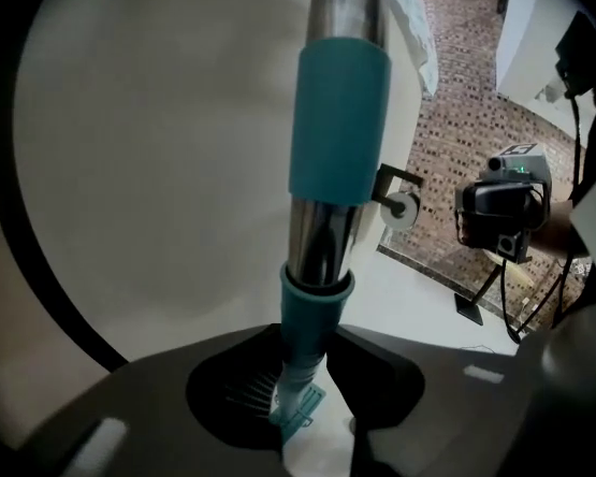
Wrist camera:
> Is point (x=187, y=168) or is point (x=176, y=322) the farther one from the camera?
point (x=176, y=322)
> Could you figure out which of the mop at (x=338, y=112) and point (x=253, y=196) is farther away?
point (x=253, y=196)
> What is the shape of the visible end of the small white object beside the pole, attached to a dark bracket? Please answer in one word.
Round
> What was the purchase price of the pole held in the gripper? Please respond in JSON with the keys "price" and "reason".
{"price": null, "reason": "The purchase price cannot be determined from the photo."}
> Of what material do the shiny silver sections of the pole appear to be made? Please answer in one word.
Metal
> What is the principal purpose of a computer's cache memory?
Cache memory stores frequently used data so that the processor can access it more quickly.
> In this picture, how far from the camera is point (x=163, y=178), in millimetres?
approx. 84 mm
